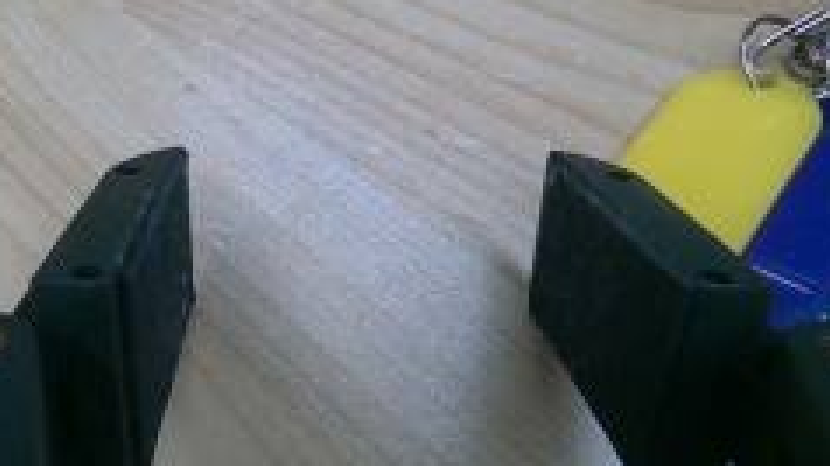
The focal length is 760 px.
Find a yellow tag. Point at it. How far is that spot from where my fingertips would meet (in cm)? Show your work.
Where the fingertips would meet: pixel (363, 229), depth ≈ 11.2 cm
Yellow tag: pixel (719, 141), depth ≈ 11.4 cm
Ahead = object depth − fingertip depth = 11.4 − 11.2 = 0.2 cm
Right of the fingertips ≈ 5.4 cm
Down from the fingertips ≈ -1.3 cm
Distance = √(ahead² + right² + down²) = √(0.2² + 5.4² + (-1.3)²) = 5.6 cm
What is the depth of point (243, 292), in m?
0.109
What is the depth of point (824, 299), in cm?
10.0
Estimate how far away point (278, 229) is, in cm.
11.4
